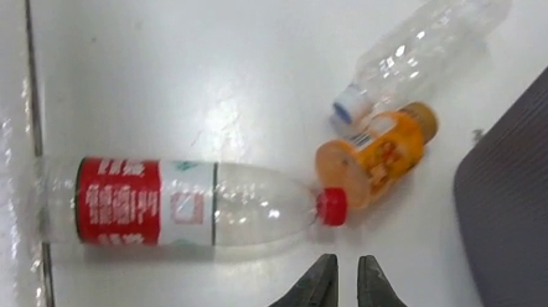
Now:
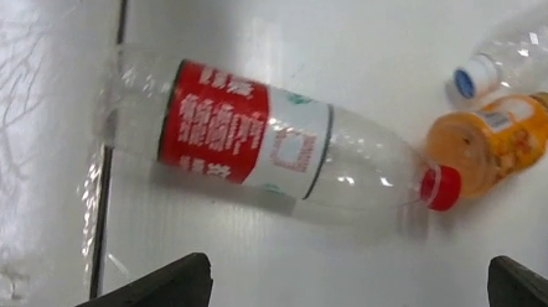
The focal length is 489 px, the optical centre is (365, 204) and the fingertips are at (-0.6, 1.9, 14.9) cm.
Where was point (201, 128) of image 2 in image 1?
[107, 209]
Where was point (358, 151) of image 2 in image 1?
[244, 195]
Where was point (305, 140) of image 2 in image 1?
[195, 197]
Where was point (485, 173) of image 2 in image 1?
[363, 187]
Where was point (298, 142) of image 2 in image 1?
[190, 200]
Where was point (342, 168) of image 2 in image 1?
[233, 213]
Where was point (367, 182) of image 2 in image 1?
[260, 218]
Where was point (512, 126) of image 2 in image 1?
[375, 142]
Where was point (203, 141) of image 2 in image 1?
[112, 219]
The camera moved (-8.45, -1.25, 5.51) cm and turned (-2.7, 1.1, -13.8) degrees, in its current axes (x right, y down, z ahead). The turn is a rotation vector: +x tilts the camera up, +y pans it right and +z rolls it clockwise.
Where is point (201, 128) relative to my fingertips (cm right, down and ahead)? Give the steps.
Same point in image 1: (107, 209)
Lens distortion: small
Without the rotation = (107, 209) rotated by (2.7, -1.1, 13.8) degrees = (103, 122)
Parallax in x = 103 − 201 = -98 px
Pixels from centre = 103 − 365 = -262 px
Depth = (focal length × move right − pixels from centre × move ahead) ÷ parallax = (489 × (-8.45) − (-262) × 5.51) ÷ (-98) = (-4132.05 − (-1443.62)) ÷ (-98) = -2688.43 ÷ (-98) = 27.4 cm
Right of the camera = (x − centre x) × depth ÷ focal length = (201 − 365) × 27.4 ÷ 489 = -9.2 cm
Down from the camera = (y − centre y) × depth ÷ focal length = (128 − 204) × 27.4 ÷ 489 = -4.3 cm
From the fingertips = (right, down, depth) − fingertips = (-9.2, -4.3, 27.4) − (-0.6, 1.9, 14.9) = (-8.6, -6.2, 12.5) cm
Between the fingers? no
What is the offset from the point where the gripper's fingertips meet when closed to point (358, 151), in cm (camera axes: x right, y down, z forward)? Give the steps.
Same point in image 1: (244, 195)
Lens distortion: small
Without the rotation = (244, 195) rotated by (2.7, -1.1, 13.8) degrees = (242, 142)
Parallax in x = 242 − 358 = -116 px
Pixels from centre = 242 − 365 = -123 px
Depth = (focal length × move right − pixels from centre × move ahead) ÷ parallax = (489 × (-8.45) − (-123) × 5.51) ÷ (-116) = (-4132.05 − (-677.73)) ÷ (-116) = -3454.32 ÷ (-116) = 29.8 cm
Right of the camera = (x − centre x) × depth ÷ focal length = (358 − 365) × 29.8 ÷ 489 = -0.4 cm
Down from the camera = (y − centre y) × depth ÷ focal length = (151 − 204) × 29.8 ÷ 489 = -3.2 cm
From the fingertips = (right, down, depth) − fingertips = (-0.4, -3.2, 29.8) − (-0.6, 1.9, 14.9) = (0.2, -5.1, 14.9) cm
Between the fingers? no
